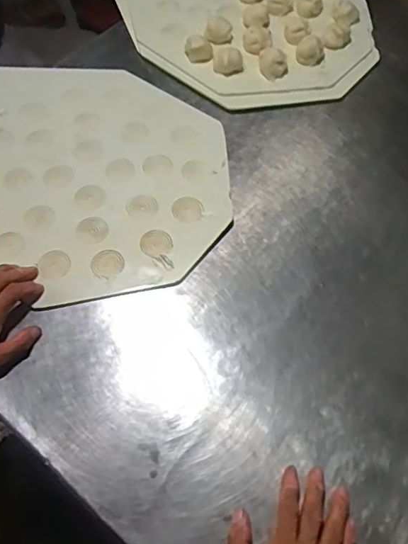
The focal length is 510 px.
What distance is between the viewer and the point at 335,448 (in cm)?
57.8

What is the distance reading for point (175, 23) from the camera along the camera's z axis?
87.6 centimetres

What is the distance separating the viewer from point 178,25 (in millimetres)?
875

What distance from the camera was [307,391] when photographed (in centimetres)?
61.2

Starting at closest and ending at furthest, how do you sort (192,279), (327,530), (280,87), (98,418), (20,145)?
(327,530) → (98,418) → (192,279) → (20,145) → (280,87)

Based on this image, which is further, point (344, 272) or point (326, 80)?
point (326, 80)

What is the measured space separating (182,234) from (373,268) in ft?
0.849

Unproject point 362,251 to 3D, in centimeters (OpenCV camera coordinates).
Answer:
(21.4, -2.8, 70.8)

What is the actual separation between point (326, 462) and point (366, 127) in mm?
514

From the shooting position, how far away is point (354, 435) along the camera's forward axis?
58.8 cm

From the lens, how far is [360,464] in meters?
0.574

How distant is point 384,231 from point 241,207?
0.654 ft

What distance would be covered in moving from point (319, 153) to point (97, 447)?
0.521m

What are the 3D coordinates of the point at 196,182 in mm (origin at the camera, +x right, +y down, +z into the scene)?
(-11, -129, 732)

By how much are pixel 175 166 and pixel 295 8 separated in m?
0.403

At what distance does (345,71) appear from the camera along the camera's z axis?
850 mm

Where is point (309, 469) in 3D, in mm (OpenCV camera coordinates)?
(112, 210, 560)

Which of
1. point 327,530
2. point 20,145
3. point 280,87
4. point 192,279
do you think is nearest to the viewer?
point 327,530

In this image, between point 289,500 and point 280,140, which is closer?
point 289,500

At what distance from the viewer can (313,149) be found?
78.7 centimetres

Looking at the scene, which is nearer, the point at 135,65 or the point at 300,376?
the point at 300,376

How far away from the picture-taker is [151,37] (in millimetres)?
855

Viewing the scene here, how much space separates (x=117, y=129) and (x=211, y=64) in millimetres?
201
